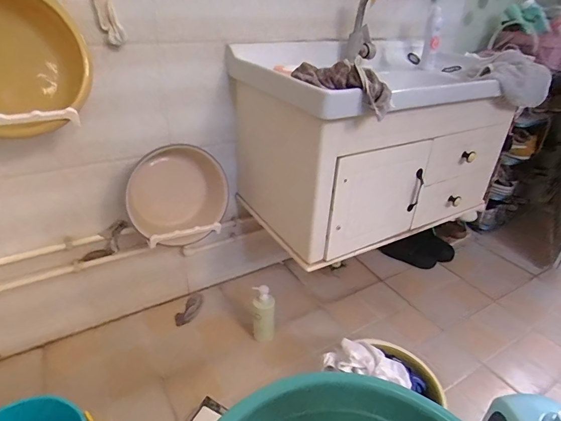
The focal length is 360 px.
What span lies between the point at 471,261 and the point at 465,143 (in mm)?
730

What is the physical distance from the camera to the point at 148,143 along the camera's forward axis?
1.026 meters

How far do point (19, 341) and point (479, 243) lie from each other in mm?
1985

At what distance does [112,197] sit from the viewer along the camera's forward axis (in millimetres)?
1065

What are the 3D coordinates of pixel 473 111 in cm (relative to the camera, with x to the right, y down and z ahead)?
(55.6, -28.6, 104.4)

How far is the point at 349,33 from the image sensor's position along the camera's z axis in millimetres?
1195

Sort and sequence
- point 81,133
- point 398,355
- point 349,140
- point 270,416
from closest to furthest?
point 270,416, point 349,140, point 81,133, point 398,355

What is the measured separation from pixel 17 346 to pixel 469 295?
5.453 feet

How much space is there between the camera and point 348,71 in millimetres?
755

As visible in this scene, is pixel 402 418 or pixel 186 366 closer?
pixel 402 418

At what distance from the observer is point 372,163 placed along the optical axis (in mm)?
941

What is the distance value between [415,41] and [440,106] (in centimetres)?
57.5

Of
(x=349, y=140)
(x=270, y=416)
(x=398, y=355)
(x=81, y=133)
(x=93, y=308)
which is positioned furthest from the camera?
(x=93, y=308)

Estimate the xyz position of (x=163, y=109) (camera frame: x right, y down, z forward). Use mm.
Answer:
(-329, -283, 1018)

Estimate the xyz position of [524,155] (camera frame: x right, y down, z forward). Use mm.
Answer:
(1172, -262, 1742)

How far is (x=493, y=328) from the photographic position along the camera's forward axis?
1.313m

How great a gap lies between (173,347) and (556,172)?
2.009m

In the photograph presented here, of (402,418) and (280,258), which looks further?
(280,258)

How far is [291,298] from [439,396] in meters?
0.620

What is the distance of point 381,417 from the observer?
0.528m

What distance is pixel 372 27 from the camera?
116.9cm

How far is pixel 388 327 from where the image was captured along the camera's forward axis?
1.294 meters

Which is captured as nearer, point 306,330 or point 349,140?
point 349,140
